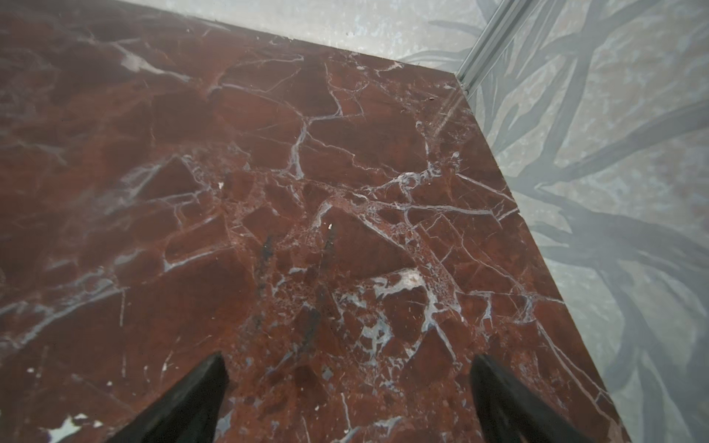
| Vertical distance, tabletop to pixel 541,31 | 9.3 cm |
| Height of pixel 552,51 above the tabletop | 8.9 cm |
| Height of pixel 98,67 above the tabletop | 0.0 cm |
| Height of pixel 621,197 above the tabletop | 5.9 cm |
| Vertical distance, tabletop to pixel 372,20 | 2.6 cm |
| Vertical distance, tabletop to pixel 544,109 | 4.6 cm |
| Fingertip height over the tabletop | 9.6 cm |
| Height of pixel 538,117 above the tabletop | 3.5 cm |
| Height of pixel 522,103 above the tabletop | 2.8 cm |
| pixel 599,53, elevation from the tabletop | 11.7 cm |
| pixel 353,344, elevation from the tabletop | 0.0 cm |
